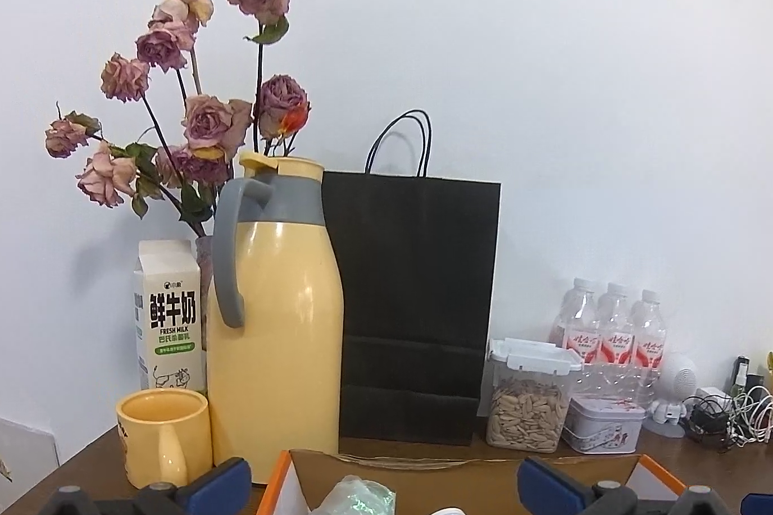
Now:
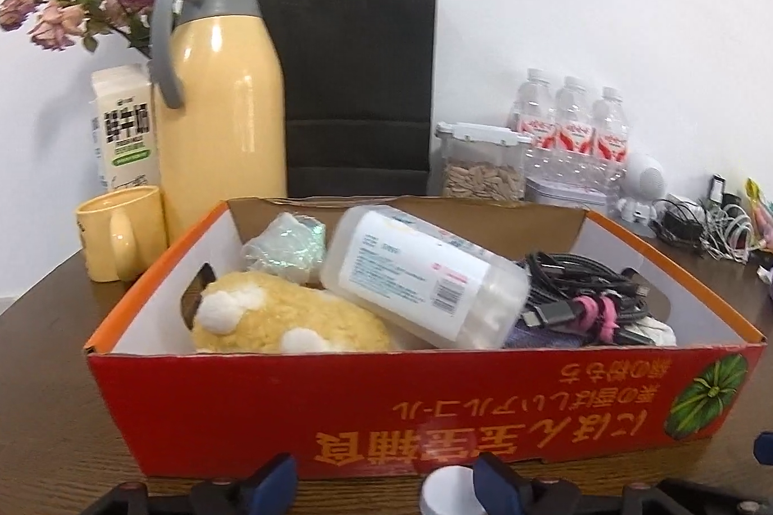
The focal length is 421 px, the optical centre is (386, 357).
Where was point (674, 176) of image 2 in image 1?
[703, 365]
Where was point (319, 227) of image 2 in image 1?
[390, 497]
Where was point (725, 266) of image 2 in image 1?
[749, 448]
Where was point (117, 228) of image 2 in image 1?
[167, 450]
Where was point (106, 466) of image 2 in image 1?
out of view
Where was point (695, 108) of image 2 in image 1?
[724, 293]
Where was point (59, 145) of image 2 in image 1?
[95, 292]
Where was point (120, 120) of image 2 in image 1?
[166, 305]
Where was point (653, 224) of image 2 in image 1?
[682, 421]
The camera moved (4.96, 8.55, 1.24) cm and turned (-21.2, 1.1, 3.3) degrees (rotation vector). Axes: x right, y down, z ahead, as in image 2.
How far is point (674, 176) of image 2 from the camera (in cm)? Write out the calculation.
Same point in image 1: (703, 365)
Lens distortion: too large to triangulate
Depth ≈ 57.0 cm
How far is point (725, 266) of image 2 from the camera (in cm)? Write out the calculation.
Same point in image 1: (749, 448)
Lens distortion: too large to triangulate
Depth ≈ 50.7 cm
